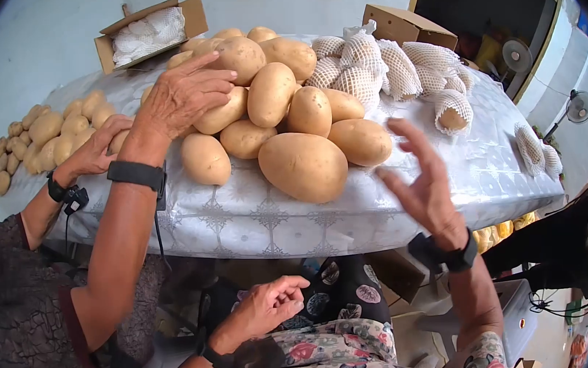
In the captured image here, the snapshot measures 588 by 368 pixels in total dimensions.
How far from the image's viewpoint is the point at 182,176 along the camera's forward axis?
345mm

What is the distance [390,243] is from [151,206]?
37.6 cm

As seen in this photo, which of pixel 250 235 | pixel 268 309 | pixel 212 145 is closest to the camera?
pixel 268 309

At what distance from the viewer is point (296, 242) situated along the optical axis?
352 millimetres

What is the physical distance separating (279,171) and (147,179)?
6.25 inches

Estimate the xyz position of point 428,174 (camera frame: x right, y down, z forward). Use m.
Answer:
(0.137, -0.011, 0.200)

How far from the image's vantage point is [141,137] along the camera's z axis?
0.666 feet

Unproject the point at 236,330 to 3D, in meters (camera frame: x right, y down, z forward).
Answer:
(-0.075, 0.191, 0.240)

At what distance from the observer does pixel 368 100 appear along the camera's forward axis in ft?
1.315

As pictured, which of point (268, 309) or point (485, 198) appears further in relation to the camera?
point (485, 198)

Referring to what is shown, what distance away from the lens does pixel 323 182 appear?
264 mm

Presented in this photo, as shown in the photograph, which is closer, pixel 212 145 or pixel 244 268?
pixel 212 145

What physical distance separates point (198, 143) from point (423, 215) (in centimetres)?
30.4

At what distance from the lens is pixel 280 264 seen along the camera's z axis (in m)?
0.961

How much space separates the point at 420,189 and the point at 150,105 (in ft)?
1.042

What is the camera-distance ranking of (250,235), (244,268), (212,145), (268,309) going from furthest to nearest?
1. (244,268)
2. (250,235)
3. (212,145)
4. (268,309)

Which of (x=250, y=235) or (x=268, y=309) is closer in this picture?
(x=268, y=309)

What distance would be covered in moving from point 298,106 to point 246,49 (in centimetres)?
12.2

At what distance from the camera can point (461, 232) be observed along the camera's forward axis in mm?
206

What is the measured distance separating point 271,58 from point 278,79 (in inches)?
3.89

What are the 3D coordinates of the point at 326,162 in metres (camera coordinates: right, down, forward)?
(0.038, -0.026, 0.261)

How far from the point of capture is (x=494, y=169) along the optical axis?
368 millimetres

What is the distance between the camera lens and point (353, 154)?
0.317 m
